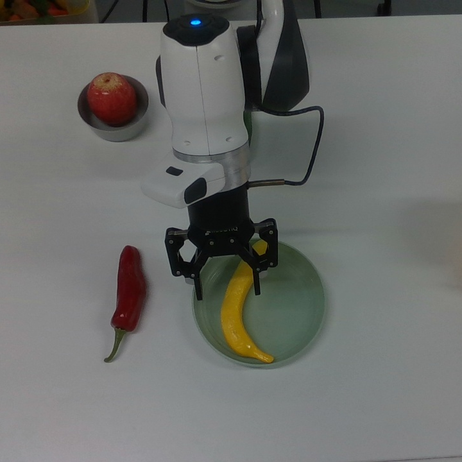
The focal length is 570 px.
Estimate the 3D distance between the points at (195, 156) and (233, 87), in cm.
8.4
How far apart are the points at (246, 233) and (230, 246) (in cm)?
2.8
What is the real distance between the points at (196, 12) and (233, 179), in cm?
18.0
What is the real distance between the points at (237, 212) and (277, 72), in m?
0.168
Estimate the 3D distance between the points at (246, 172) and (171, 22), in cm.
17.9
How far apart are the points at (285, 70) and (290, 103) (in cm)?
4.5
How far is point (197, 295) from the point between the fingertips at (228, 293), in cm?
4.3
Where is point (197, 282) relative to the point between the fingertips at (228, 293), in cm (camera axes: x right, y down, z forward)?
-3.9, -1.8, -2.8
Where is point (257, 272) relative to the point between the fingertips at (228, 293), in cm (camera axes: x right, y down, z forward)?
3.9, -3.1, -3.0
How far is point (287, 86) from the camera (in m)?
0.670
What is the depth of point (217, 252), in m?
0.721
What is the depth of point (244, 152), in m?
0.642
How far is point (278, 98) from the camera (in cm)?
68.5
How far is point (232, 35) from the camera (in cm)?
58.5
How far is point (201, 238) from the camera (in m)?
0.708
